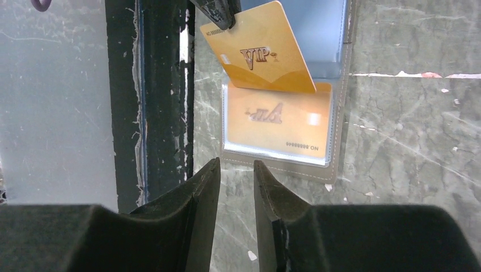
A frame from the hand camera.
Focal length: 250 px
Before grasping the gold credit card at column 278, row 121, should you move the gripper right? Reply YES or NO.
YES.
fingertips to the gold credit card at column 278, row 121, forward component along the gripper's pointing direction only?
4.9 cm.
